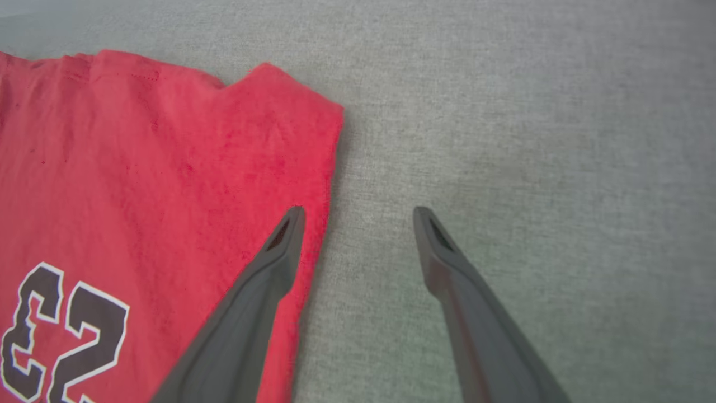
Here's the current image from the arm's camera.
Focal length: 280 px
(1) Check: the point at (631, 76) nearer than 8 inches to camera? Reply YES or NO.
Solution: YES.
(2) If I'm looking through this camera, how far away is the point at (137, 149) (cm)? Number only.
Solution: 16.1
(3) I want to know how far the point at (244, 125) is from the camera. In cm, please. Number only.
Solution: 14.4
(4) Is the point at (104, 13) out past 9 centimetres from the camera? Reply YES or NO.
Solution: YES.
